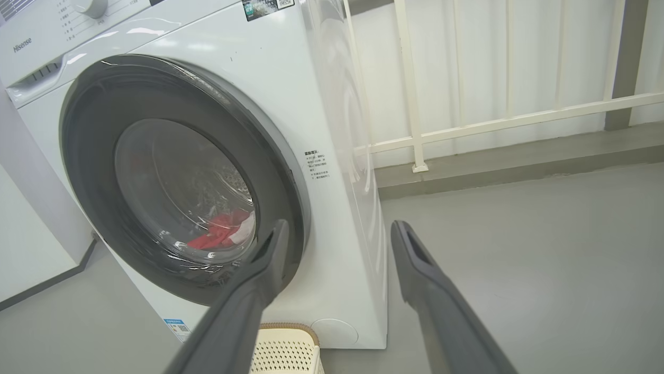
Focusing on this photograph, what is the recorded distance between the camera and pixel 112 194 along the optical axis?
481 millimetres

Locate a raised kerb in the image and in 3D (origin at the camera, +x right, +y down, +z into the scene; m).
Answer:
[521,159], at (0.768, -0.111, 1.036)

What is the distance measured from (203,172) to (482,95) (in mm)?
1088

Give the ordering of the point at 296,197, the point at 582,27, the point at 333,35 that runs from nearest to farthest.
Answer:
the point at 296,197 < the point at 333,35 < the point at 582,27

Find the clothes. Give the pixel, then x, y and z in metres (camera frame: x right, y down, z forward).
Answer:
(221,234), at (-0.241, 0.104, 0.559)

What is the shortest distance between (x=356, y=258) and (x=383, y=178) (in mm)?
777

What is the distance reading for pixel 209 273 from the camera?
0.521 meters

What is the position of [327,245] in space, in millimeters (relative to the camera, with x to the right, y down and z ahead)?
(-8, 100, 448)

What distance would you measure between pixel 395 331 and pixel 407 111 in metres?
0.833

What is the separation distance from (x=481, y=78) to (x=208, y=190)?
3.563 ft

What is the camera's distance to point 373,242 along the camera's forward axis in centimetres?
55.7

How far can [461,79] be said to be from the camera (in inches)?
40.32

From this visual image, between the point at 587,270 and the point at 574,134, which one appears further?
the point at 574,134

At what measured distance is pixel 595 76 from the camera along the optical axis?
98.4cm

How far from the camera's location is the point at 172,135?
454mm

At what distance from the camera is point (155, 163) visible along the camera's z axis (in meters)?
0.508

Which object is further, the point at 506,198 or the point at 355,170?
the point at 506,198

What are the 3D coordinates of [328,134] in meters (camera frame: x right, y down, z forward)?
(-0.005, -0.074, 0.362)

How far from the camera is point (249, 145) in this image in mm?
348

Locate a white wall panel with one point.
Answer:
(24,234)
